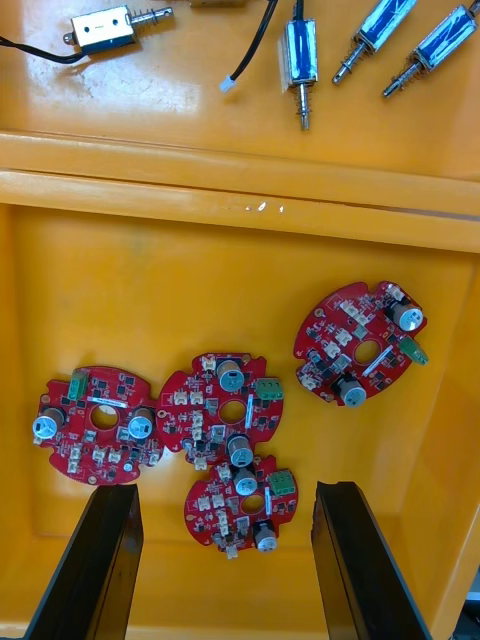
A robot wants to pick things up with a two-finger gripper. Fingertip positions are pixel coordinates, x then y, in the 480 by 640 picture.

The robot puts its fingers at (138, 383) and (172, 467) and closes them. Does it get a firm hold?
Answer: Yes

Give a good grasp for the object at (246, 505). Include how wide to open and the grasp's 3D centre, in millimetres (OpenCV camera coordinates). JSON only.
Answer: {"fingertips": [[144, 374], [181, 472]], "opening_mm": 86, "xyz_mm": [-48, 84, 284]}

